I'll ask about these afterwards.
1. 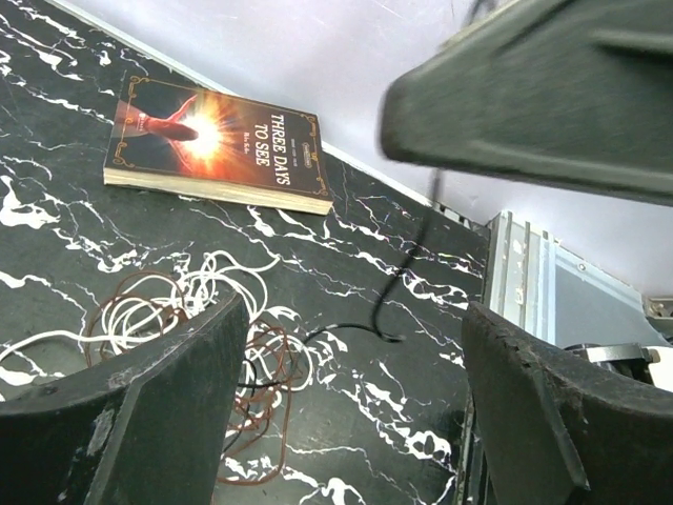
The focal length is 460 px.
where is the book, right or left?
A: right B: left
B: left
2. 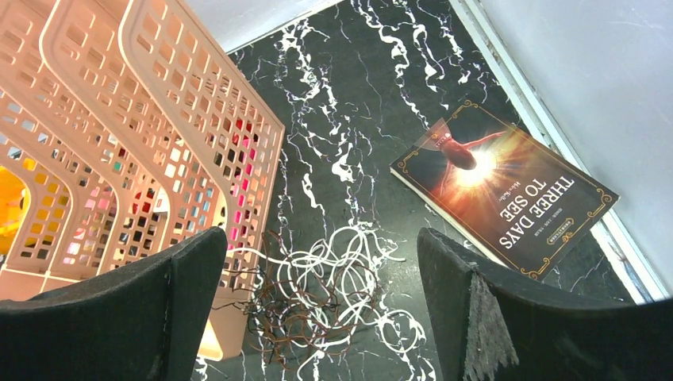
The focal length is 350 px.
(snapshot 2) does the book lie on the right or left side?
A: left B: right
B: right
